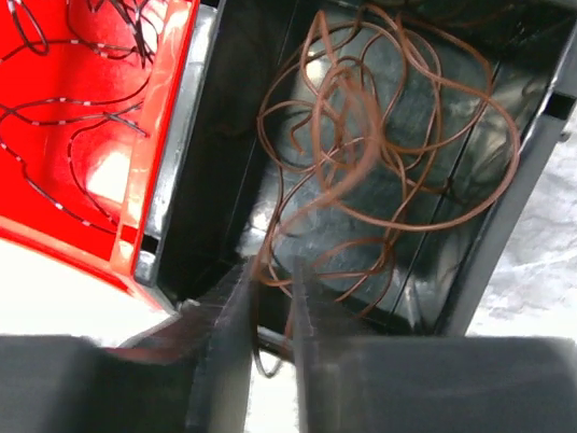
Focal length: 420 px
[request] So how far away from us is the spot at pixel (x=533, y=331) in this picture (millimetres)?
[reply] about 212 mm
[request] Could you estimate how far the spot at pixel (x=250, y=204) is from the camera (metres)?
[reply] about 0.228 m
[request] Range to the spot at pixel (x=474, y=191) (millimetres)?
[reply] about 158 mm
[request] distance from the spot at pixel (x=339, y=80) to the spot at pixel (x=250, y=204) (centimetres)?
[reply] about 7.8 cm
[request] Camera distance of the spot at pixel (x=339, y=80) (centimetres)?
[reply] about 20.3 cm
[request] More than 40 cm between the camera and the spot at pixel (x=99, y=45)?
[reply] no
